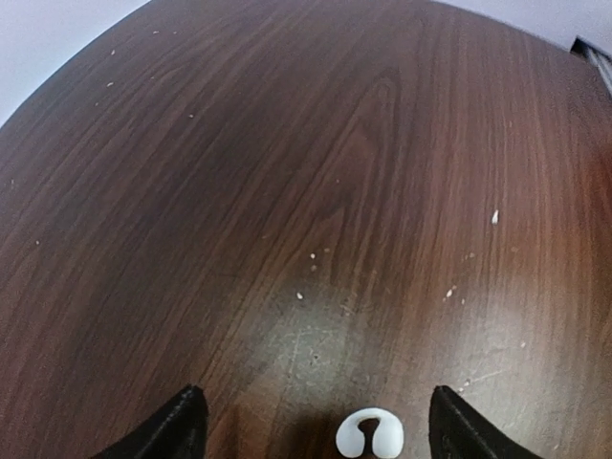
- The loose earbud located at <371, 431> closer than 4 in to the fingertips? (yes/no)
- Yes
